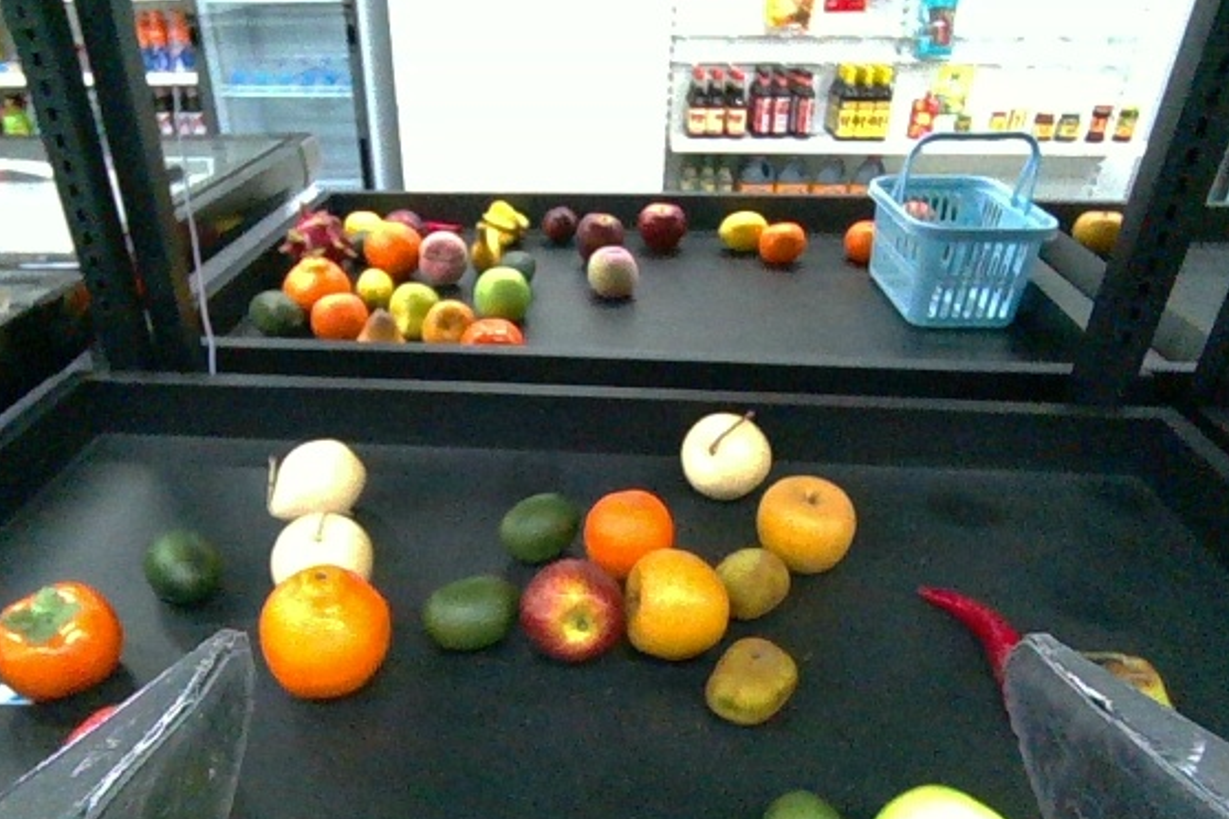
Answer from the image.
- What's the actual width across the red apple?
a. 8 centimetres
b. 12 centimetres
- a
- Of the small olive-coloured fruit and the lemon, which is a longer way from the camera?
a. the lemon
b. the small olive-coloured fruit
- a
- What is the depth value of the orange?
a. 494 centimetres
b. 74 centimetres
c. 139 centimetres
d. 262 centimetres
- b
